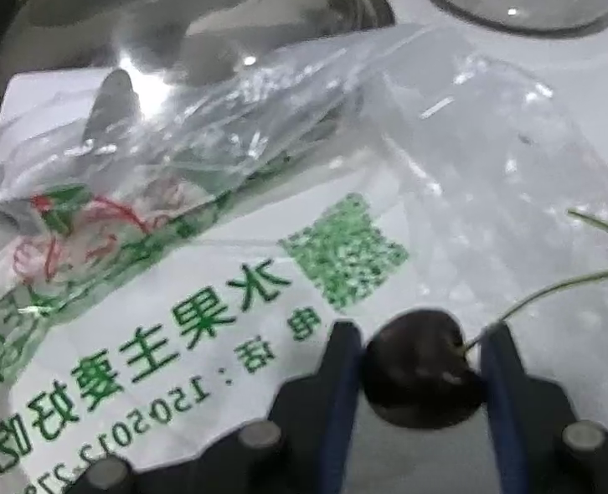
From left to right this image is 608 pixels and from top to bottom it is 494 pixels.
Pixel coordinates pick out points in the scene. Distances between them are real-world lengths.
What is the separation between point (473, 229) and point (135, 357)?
143 mm

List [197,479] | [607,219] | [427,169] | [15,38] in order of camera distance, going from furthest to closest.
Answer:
[15,38] → [427,169] → [607,219] → [197,479]

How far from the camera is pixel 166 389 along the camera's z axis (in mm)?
185

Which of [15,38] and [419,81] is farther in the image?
[15,38]

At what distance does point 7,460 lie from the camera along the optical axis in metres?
0.17

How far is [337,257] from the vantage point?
0.685ft

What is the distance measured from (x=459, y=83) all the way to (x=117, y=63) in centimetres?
17.3

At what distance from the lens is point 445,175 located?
0.640ft

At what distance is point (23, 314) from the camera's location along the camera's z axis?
0.20 m

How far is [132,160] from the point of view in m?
0.20

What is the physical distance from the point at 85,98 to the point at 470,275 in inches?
6.70

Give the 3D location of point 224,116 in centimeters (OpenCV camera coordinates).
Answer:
(-3.2, -4.9, 19.2)

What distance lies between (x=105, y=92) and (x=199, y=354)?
10.9cm

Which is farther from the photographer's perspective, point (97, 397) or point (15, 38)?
point (15, 38)

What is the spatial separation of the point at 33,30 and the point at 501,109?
0.868ft

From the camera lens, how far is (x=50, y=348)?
7.92 inches

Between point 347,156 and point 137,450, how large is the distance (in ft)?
0.51

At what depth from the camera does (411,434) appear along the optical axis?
0.16 metres

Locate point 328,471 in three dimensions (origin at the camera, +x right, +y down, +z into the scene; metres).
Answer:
(0.003, 0.037, 0.079)

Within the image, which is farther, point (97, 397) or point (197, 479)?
point (97, 397)

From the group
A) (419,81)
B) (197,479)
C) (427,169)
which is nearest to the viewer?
(197,479)

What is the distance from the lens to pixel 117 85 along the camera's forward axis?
19.5 centimetres

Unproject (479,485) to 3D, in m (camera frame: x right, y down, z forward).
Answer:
(0.053, 0.078, 0.147)
